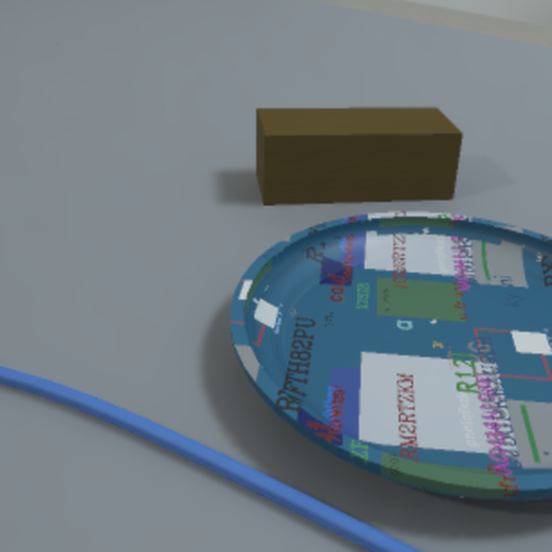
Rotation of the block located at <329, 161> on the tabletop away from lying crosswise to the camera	7 degrees
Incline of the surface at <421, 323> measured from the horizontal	0 degrees
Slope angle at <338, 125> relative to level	1 degree
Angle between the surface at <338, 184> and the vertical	0 degrees
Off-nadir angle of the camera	58 degrees
